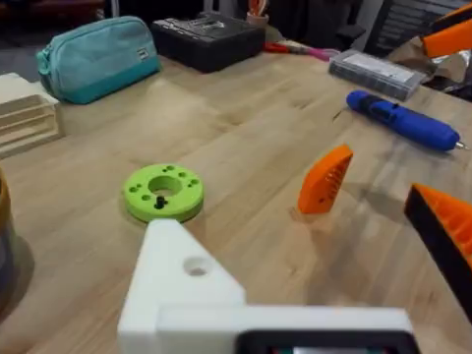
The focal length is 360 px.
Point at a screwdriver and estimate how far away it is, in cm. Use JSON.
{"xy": [429, 132], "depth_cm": 59.7}
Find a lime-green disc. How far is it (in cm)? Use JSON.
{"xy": [162, 188], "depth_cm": 42.7}
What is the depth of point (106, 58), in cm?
58.2
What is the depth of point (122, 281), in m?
0.322
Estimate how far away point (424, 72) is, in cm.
145.8
